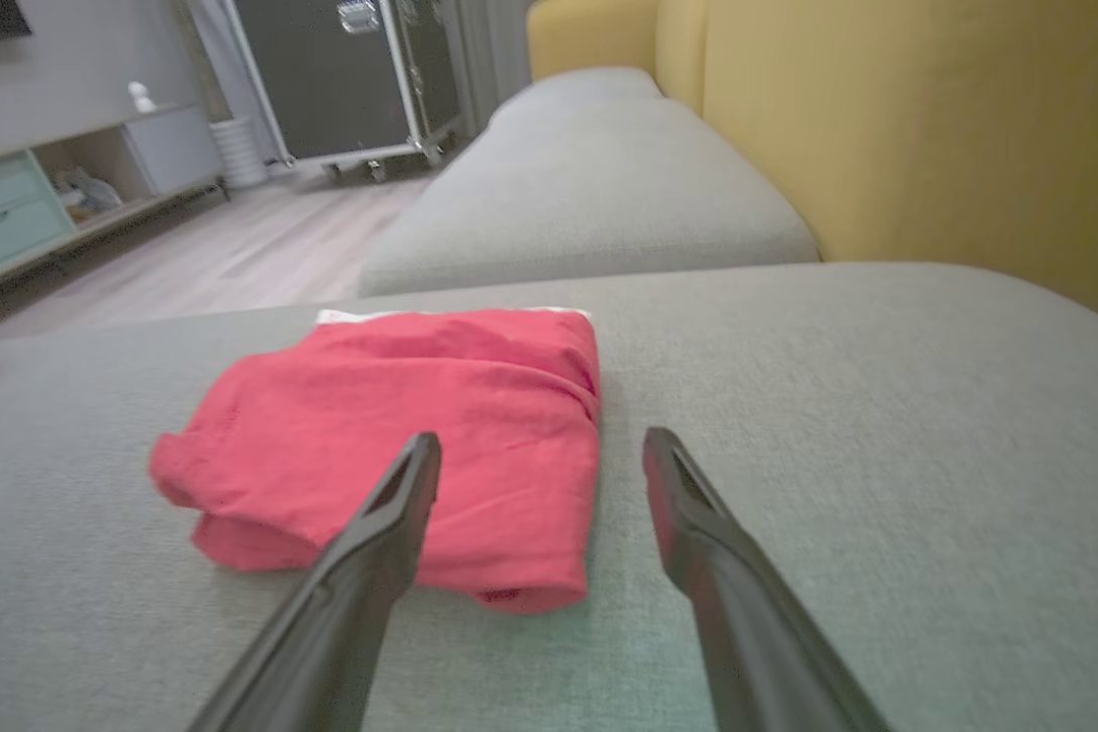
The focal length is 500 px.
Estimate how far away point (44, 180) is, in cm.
176.9
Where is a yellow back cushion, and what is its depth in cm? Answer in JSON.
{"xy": [957, 125], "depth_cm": 40.6}
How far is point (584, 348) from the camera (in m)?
0.22
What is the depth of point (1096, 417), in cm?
21.2
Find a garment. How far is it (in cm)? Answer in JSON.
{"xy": [478, 377], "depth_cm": 19.5}
